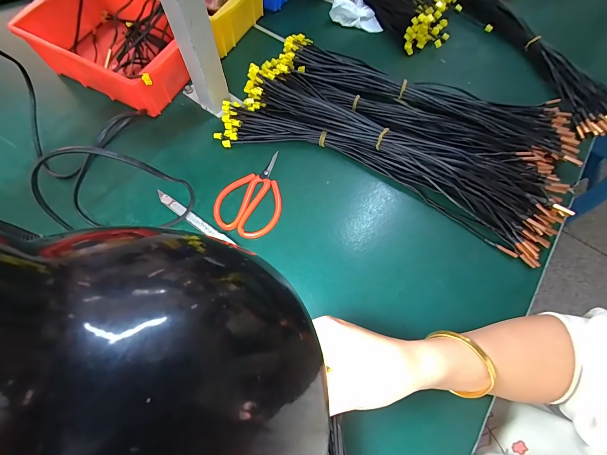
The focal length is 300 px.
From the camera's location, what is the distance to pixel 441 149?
13.45 inches

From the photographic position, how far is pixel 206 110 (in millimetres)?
404

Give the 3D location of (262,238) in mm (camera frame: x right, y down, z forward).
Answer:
(-47, 12, 341)

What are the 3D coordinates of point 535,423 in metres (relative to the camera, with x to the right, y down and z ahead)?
(0.238, 0.201, 0.308)

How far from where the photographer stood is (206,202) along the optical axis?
352 millimetres

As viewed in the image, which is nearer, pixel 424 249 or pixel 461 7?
pixel 424 249

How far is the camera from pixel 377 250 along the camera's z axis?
1.108 ft

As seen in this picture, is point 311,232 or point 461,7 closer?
point 311,232

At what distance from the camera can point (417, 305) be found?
319 mm

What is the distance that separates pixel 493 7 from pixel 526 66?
4.14 inches

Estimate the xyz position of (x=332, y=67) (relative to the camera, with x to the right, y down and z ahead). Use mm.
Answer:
(39, -216, 405)

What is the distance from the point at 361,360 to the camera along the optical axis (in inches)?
8.32

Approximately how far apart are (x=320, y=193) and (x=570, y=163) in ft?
0.99

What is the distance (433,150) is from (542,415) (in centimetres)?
30.0

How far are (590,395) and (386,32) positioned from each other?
508 mm

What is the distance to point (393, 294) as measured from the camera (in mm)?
323

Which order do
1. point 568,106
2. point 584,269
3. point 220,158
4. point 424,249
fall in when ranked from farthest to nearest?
1. point 584,269
2. point 568,106
3. point 220,158
4. point 424,249

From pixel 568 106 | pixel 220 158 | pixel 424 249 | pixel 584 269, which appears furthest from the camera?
pixel 584 269

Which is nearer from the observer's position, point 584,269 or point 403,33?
point 403,33

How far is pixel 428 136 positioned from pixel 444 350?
0.27 m

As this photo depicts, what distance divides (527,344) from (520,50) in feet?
1.50

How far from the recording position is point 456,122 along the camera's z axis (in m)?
0.38

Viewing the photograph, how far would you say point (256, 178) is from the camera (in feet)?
1.20
